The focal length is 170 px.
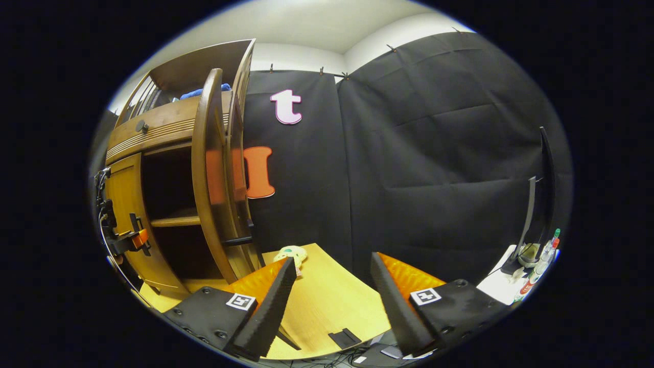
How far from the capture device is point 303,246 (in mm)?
1015

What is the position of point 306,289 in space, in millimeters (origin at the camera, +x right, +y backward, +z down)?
(-86, -542, 466)

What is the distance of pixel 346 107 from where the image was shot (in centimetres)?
106.1

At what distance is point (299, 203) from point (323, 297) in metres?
0.648

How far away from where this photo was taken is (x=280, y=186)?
95.8 centimetres

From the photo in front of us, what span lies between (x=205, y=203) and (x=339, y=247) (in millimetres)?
1106

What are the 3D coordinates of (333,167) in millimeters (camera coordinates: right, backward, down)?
(38, -1071, -154)

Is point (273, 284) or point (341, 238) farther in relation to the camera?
point (341, 238)

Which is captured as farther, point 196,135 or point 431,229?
point 431,229

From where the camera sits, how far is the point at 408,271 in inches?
3.69

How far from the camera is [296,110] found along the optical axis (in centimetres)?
98.2

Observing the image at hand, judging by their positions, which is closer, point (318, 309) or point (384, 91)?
point (318, 309)

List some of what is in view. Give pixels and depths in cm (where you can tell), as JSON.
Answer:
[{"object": "small plush toy", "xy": [288, 254]}, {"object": "light wooden table", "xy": [327, 301], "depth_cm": 45.4}, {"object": "white side table", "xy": [500, 283]}]

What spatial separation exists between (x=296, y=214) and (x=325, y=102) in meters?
0.923

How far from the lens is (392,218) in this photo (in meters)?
0.799

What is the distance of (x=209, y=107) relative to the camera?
0.331 feet

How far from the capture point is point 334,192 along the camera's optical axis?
1074 millimetres

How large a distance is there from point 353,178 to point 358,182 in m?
0.054
